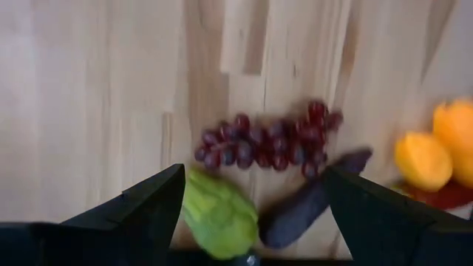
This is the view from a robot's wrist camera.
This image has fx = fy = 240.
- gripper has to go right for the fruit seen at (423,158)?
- yes
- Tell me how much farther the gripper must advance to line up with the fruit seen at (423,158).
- ~135 mm
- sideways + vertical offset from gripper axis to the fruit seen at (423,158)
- right: 189 mm and down: 55 mm
